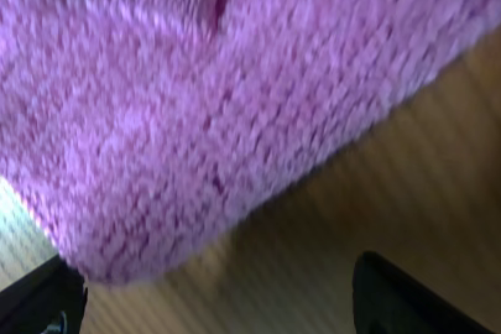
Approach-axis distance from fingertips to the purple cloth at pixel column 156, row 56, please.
0.3 in.
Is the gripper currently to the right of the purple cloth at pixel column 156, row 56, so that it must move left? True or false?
True.
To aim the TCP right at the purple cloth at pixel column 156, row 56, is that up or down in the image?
Up.
